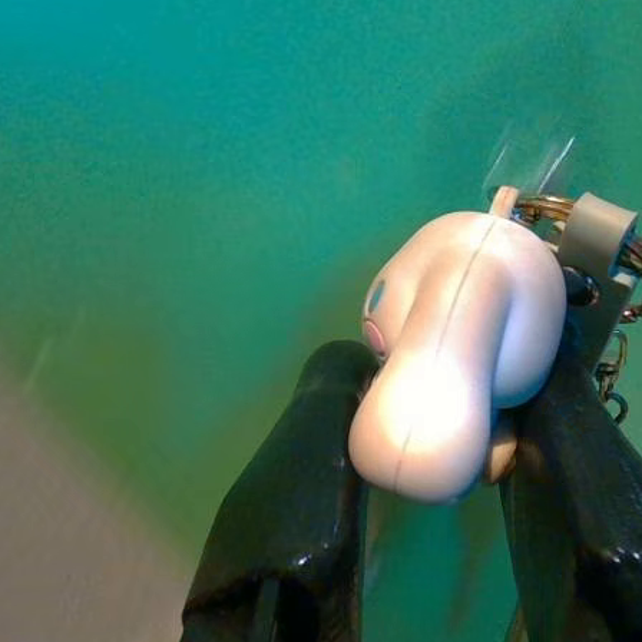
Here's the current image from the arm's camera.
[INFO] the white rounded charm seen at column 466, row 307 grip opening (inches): 1
